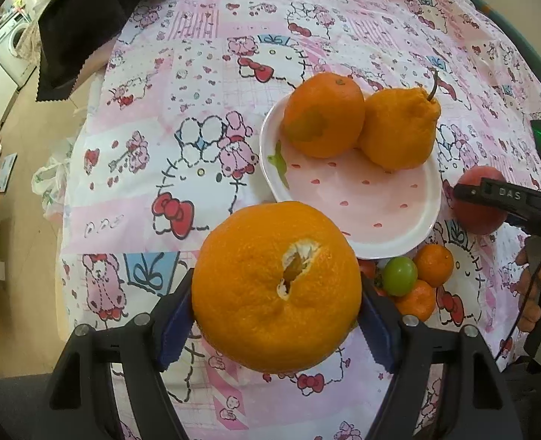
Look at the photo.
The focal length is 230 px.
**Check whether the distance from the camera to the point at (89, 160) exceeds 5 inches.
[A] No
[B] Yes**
B

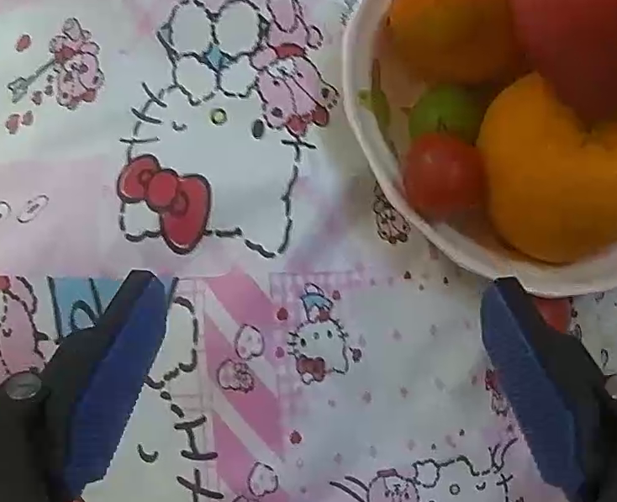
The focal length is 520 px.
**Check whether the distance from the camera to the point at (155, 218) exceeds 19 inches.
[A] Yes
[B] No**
B

